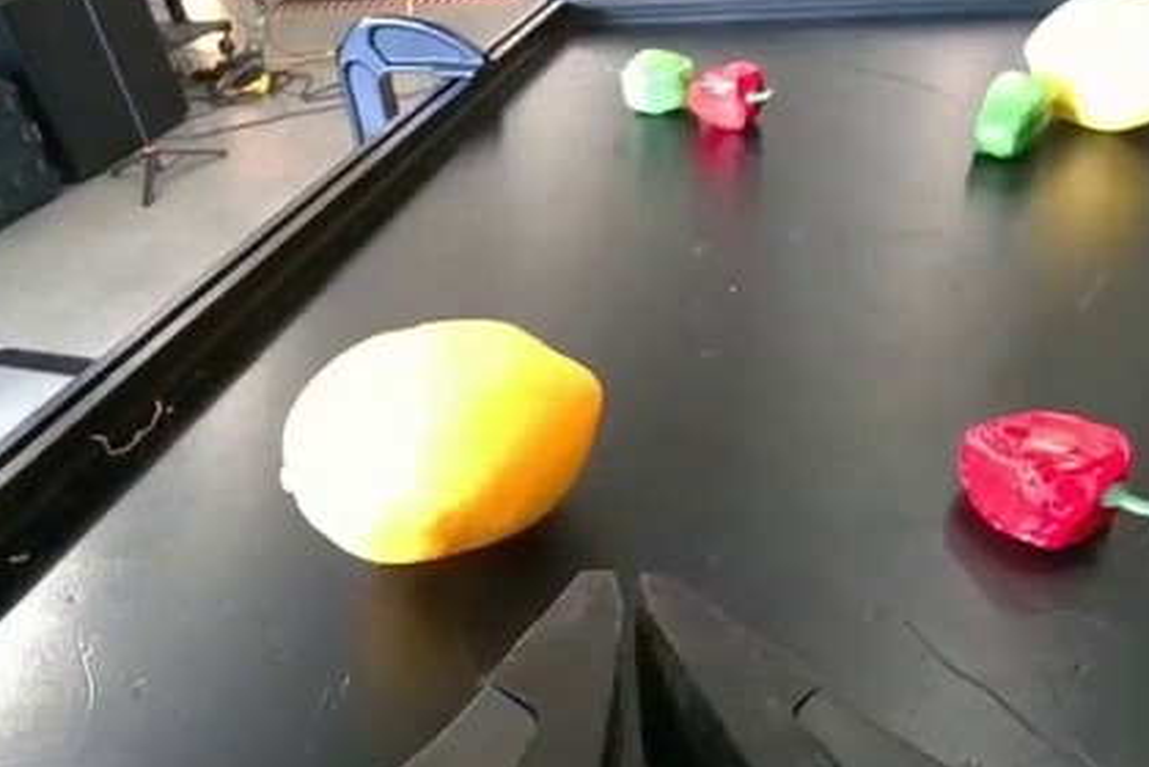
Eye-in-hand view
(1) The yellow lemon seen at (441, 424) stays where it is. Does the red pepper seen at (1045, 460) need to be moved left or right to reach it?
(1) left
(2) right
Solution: 1
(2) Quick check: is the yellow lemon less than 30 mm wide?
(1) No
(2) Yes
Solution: 1
